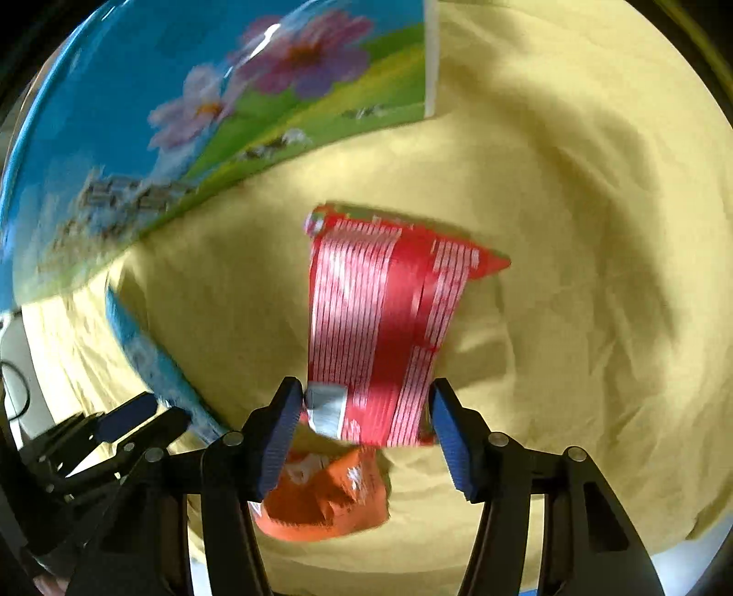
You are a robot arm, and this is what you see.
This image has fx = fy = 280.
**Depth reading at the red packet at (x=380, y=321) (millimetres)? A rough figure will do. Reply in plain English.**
The depth is 110 mm.

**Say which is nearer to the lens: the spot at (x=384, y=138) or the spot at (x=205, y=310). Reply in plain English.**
The spot at (x=384, y=138), by the look of it.

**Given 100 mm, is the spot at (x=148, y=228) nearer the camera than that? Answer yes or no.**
no

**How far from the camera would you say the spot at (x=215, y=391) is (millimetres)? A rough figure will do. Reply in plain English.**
156 mm from the camera.

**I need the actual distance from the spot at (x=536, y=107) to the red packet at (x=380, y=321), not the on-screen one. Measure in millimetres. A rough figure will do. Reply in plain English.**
roughly 125 mm

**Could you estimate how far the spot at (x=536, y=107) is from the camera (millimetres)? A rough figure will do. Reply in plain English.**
Around 87 mm.

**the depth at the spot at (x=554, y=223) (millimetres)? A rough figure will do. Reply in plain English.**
101 mm.

